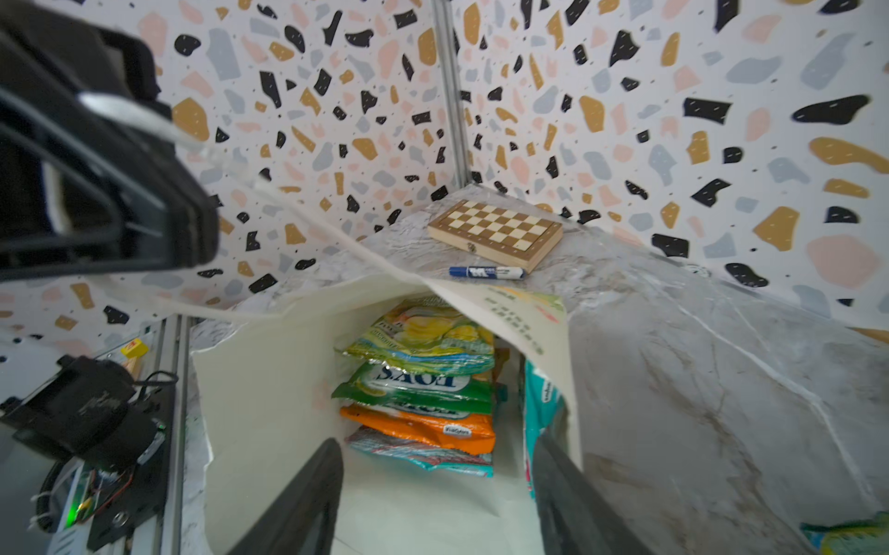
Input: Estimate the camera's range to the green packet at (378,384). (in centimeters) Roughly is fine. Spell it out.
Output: Twenty-seven centimetres.
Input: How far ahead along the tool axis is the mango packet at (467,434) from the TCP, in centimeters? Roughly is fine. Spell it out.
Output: Eleven centimetres.
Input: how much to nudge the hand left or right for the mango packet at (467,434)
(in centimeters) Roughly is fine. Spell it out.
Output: Right two centimetres.
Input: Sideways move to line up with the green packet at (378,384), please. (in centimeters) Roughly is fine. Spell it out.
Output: Left five centimetres.
